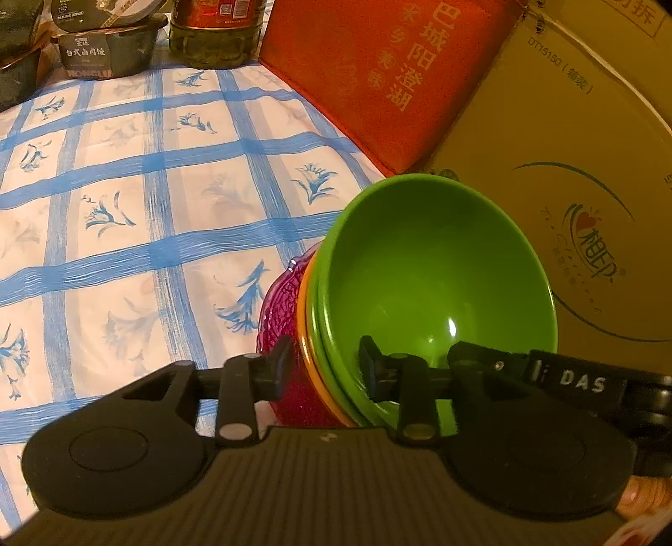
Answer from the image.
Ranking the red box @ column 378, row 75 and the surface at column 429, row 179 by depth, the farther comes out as the red box @ column 378, row 75.
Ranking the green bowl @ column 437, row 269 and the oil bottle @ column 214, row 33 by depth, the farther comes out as the oil bottle.
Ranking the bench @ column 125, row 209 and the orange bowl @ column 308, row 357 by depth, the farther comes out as the bench.
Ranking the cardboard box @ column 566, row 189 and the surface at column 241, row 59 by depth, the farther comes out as the surface at column 241, row 59.
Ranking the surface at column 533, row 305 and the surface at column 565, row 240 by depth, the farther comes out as the surface at column 565, row 240.
